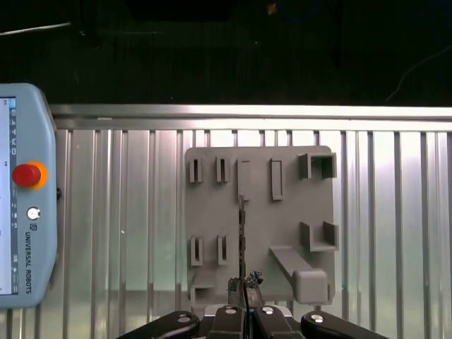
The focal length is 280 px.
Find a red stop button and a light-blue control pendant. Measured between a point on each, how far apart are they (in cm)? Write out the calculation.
Red stop button: at (27, 174), depth ≈ 34.1 cm
Light-blue control pendant: at (21, 234), depth ≈ 36.0 cm
Difference across the image ≈ 8.0 cm
Depth difference = 36.0 - 34.1 = 1.9 cm
Total distance = √(difference across the image² + depth difference²) = √(8.0² + 1.9²) = 8.2 cm
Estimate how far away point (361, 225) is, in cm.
40.1
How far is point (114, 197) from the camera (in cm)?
39.8
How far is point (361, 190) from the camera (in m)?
0.403
